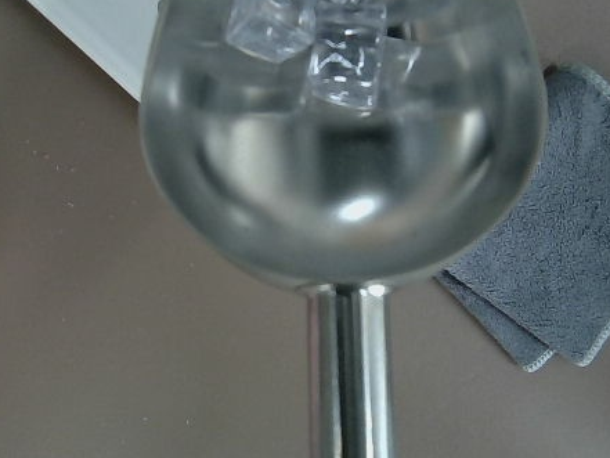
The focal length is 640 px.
Query: What distance is pixel <522, 151> from the camera at? Measure in m.
Result: roughly 0.159 m
Query: Tell me how far into the scene pixel <108, 429> sits, measured from the camera. Measure in m.
Result: roughly 0.353 m
Query: Estimate how far pixel <318, 234> lies from pixel <522, 151> in the physical scene. Measure in m.
Result: roughly 0.060 m
Query: Quick one: depth of pixel <0, 163>? Measure in m.
Result: roughly 0.315 m
Query: Which object lies further away from the lens, pixel <259, 215> or pixel <527, 425>?
Result: pixel <527, 425>
